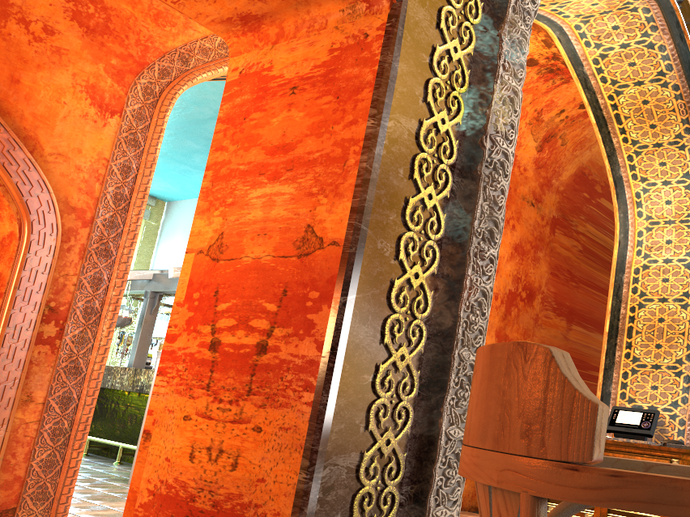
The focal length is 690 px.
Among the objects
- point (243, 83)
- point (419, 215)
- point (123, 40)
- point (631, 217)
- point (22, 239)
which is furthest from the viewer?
point (631, 217)

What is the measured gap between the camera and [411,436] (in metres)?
2.86

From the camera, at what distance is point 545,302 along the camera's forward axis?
941 centimetres

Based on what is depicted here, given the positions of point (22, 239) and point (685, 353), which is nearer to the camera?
point (22, 239)

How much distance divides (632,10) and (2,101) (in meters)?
4.37

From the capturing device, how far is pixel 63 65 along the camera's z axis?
5379mm

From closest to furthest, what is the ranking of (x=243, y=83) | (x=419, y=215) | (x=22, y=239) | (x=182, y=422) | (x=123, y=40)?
(x=419, y=215) → (x=182, y=422) → (x=243, y=83) → (x=22, y=239) → (x=123, y=40)

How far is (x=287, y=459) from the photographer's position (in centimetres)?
262

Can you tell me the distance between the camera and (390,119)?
283 centimetres

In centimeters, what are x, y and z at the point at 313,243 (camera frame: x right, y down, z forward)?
(-11, -6, 285)

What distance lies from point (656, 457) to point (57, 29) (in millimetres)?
5434

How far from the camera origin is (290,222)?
9.84ft

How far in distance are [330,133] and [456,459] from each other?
1.47 meters

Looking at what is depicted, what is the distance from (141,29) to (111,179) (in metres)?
1.14

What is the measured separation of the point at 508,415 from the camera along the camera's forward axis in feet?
3.17

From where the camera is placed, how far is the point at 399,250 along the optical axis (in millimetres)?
2830

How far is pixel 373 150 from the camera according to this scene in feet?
9.12

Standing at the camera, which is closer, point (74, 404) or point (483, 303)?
point (483, 303)

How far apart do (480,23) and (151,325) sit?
852 centimetres

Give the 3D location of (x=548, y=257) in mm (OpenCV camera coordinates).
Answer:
(2825, -32, 9494)

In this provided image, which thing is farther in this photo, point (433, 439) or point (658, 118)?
point (658, 118)

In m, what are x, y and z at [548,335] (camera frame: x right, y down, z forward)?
(2.84, 1.08, 9.45)

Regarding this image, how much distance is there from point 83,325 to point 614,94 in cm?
455
